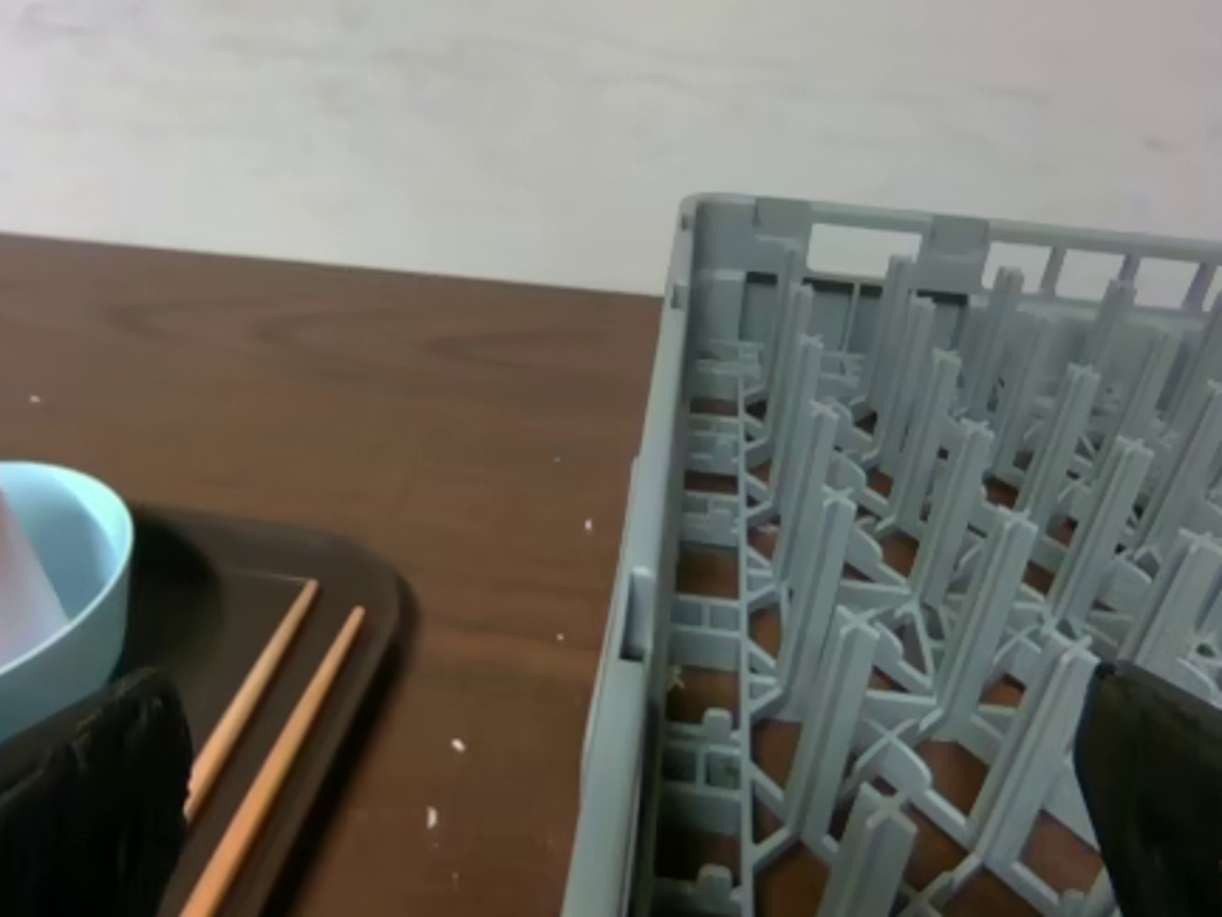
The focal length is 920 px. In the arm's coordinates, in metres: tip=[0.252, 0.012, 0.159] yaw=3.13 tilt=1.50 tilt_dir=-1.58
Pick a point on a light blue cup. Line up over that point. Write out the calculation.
Light blue cup: pixel (69, 510)
Spot straight below the gripper: below the picture
Offset right in the picture: about -0.186 m
Offset up in the picture: about 0.193 m
Picture right, in the arm's axes = (cos(yaw), sin(yaw)) = (cos(3.13), sin(3.13)) = (-1.000, 0.012)
Picture up, in the arm's axes = (-sin(yaw), cos(yaw)) = (-0.012, -1.000)
Move = offset right * picture right + offset up * picture up = -0.186 * (-1.000, 0.012) + 0.193 * (-0.012, -1.000) = (0.184, -0.195) m
Goal = tip + move = (0.252, 0.012) + (0.184, -0.195) = (0.436, -0.183) m
Distance to move = sqrt(0.184^2 + (-0.195)^2) = 0.268 m
Lined up before moving (within 0.02 m)? 0.268 >= 0.02, so no
